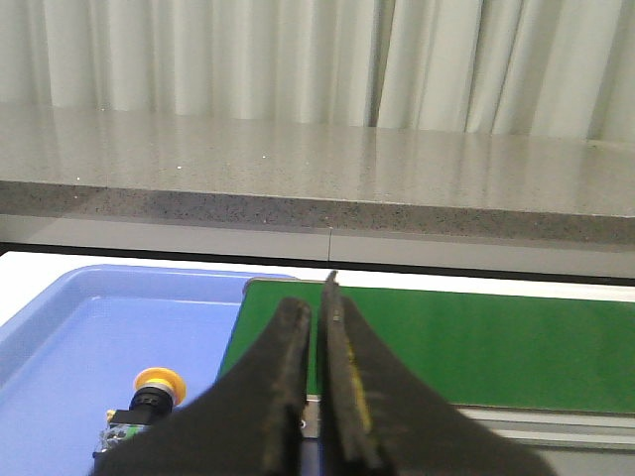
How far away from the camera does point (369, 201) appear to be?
611 millimetres

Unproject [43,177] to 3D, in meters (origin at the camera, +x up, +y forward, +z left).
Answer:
(0.050, 0.630, 0.353)

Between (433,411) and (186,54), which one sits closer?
(433,411)

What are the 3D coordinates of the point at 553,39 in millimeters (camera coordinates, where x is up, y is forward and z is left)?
(403, 1118, -535)

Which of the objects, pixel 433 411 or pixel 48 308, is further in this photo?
pixel 48 308

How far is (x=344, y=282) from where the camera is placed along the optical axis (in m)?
0.606

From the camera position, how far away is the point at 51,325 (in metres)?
0.459

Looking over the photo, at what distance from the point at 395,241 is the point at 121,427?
15.69 inches

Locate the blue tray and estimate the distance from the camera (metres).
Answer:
(59, 337), 0.456 metres

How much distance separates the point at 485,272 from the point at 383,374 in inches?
23.86

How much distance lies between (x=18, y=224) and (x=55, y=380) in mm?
308

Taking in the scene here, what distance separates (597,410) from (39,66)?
126.9cm

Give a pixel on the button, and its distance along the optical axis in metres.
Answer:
(148, 399), 0.350 metres

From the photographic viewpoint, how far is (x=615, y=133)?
1.171 meters

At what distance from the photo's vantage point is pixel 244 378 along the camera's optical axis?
0.250ft

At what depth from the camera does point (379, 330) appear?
1.249ft

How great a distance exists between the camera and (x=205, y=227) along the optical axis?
62.8 cm

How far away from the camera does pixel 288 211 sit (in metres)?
0.615

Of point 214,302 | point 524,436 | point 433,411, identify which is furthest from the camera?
point 214,302
